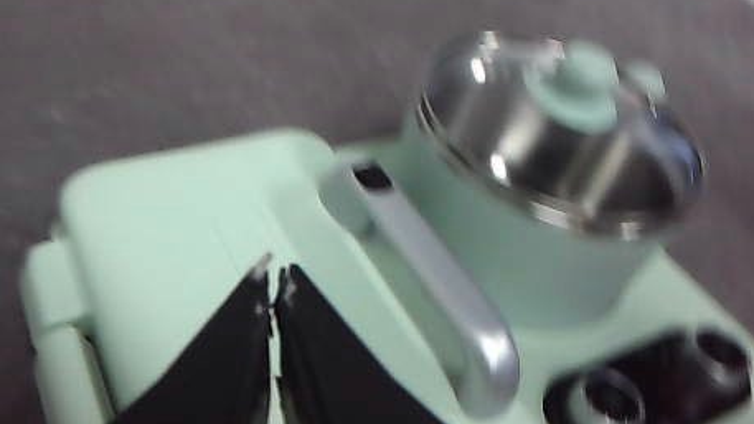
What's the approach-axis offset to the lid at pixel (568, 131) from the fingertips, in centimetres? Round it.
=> 26 centimetres
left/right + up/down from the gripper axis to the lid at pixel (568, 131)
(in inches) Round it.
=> 6 inches right, then 3 inches down
